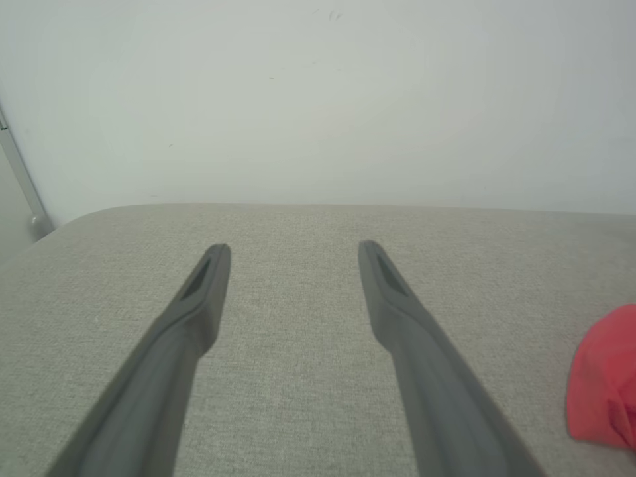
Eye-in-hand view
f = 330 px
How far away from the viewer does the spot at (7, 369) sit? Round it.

9 inches

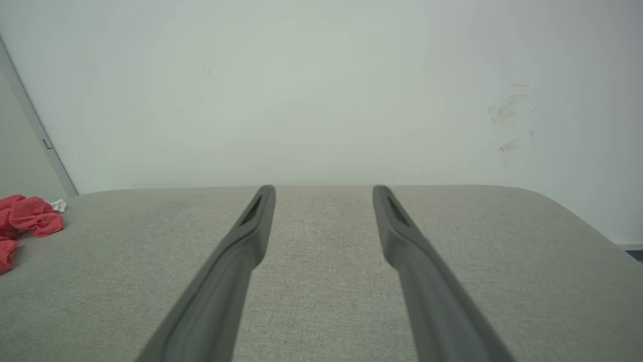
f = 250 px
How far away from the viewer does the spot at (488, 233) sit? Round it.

13 inches

